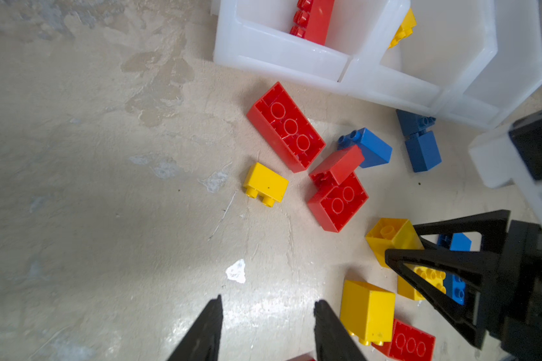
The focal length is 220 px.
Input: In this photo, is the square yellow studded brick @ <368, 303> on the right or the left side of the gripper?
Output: right
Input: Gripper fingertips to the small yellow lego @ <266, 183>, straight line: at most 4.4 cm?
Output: no
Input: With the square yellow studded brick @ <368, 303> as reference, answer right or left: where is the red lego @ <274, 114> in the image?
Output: left
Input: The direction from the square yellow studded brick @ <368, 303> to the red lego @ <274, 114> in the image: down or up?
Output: up
